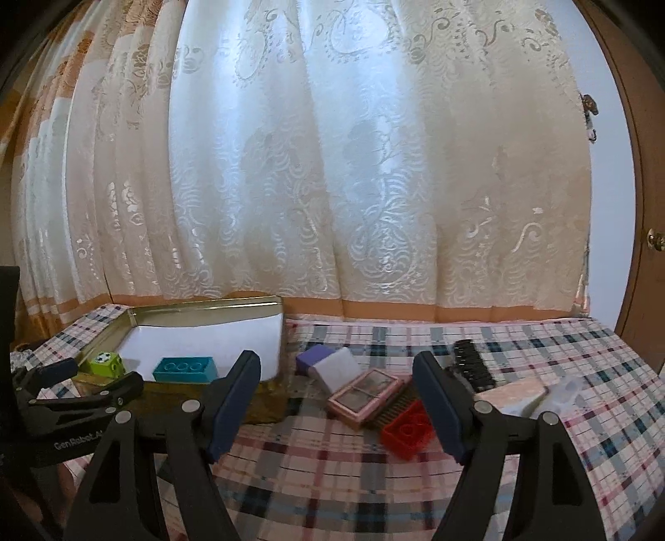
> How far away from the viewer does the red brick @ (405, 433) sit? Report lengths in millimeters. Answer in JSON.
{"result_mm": 175}
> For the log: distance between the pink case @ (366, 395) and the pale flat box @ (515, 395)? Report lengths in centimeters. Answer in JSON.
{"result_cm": 14.2}
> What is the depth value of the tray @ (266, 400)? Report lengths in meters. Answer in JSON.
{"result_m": 0.203}
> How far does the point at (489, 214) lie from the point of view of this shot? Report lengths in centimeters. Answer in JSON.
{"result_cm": 31.1}
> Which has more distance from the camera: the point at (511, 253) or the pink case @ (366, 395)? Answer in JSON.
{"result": "point at (511, 253)"}
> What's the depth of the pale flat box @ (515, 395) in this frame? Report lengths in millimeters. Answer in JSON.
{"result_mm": 165}
